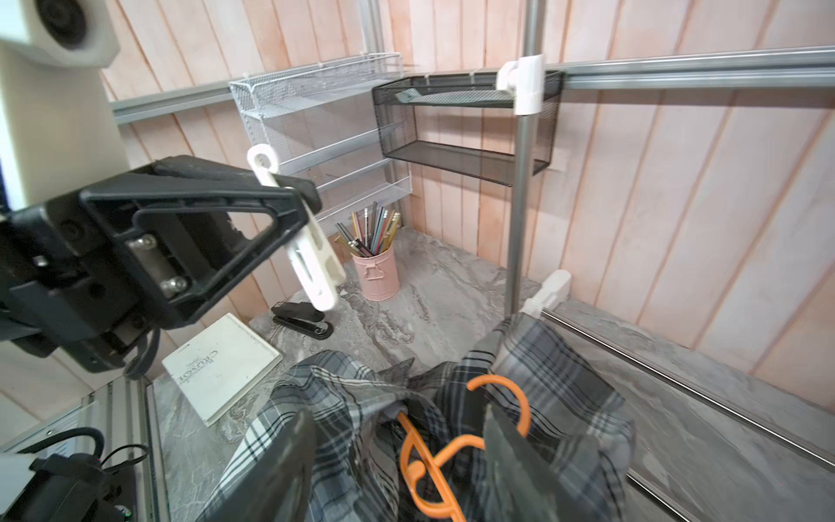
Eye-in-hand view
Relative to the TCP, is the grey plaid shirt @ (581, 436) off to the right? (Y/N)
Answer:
Y
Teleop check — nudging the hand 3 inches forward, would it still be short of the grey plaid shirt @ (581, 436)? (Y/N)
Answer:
Y
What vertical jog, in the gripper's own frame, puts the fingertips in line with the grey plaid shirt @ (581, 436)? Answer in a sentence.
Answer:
It's 5.5 inches down.
